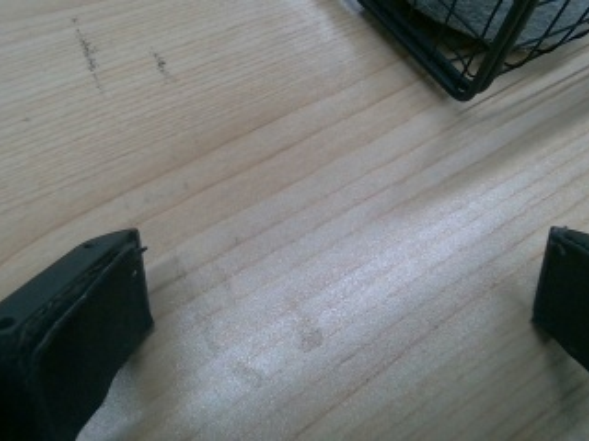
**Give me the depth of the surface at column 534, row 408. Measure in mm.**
approximately 87 mm

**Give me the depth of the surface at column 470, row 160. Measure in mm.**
approximately 118 mm

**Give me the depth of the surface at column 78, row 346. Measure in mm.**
approximately 63 mm

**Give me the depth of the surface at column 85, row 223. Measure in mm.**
approximately 110 mm

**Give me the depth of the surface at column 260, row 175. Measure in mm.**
approximately 116 mm

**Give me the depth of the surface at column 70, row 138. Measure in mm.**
approximately 123 mm

